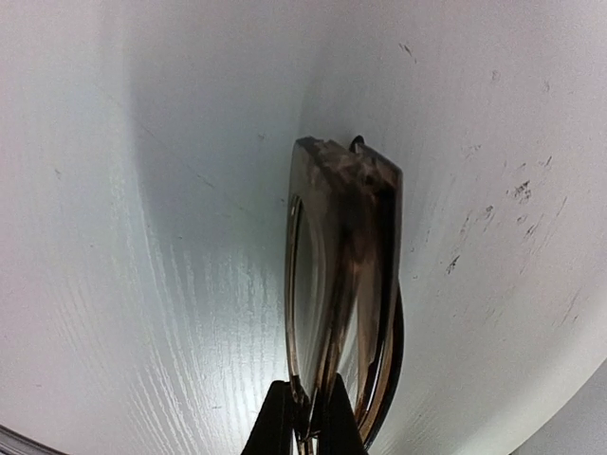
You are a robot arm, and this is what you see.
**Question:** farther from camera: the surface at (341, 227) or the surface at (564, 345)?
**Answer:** the surface at (564, 345)

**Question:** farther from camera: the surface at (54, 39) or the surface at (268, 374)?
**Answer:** the surface at (268, 374)

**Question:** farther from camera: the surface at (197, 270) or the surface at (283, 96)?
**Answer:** the surface at (197, 270)

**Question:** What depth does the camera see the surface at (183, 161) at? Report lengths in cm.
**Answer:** 8.1 cm

